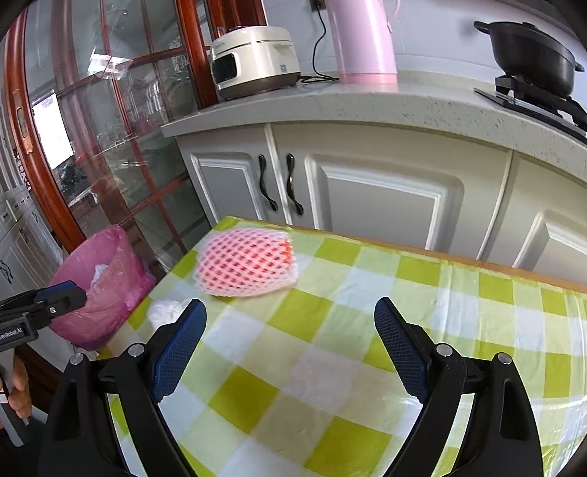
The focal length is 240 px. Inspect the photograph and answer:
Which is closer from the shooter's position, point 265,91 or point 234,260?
point 234,260

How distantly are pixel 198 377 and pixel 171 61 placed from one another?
3.087 feet

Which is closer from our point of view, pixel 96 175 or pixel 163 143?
pixel 96 175

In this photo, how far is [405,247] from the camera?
11.67 inches

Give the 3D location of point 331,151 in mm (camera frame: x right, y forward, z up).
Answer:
(59, 346, 136)

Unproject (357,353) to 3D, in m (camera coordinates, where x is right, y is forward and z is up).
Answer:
(0.062, 0.204, -0.112)

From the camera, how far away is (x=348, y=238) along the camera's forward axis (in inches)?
13.05

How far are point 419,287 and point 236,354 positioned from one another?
0.22m

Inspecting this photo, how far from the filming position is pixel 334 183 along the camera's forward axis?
38.0 centimetres

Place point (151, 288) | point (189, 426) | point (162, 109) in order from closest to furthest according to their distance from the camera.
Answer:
point (189, 426)
point (151, 288)
point (162, 109)

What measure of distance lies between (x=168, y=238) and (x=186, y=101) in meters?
0.54

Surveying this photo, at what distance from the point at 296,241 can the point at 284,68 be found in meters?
0.56

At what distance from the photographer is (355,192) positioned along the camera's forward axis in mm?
367

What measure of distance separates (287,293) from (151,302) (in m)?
0.22

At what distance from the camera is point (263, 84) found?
0.56 m

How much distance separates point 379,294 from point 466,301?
0.11 m

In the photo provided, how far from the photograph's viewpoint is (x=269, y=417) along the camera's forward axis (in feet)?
0.55

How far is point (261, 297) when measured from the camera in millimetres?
282

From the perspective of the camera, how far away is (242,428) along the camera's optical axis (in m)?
0.16

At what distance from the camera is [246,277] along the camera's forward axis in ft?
0.78

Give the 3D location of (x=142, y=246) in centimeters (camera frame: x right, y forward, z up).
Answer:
(-56.2, 74.5, -3.0)

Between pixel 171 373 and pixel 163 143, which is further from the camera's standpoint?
pixel 163 143

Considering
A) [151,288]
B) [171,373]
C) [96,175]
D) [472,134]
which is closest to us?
[171,373]
